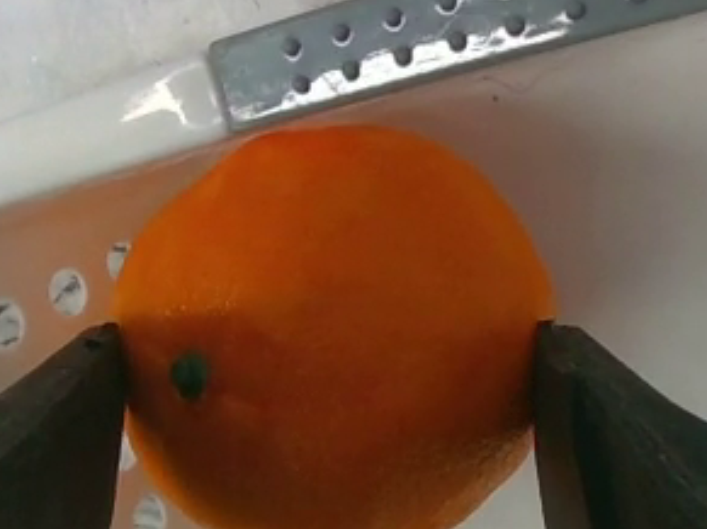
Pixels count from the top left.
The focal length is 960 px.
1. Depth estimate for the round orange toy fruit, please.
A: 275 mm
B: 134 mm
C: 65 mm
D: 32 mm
B
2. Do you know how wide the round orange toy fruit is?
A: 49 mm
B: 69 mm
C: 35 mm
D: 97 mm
B
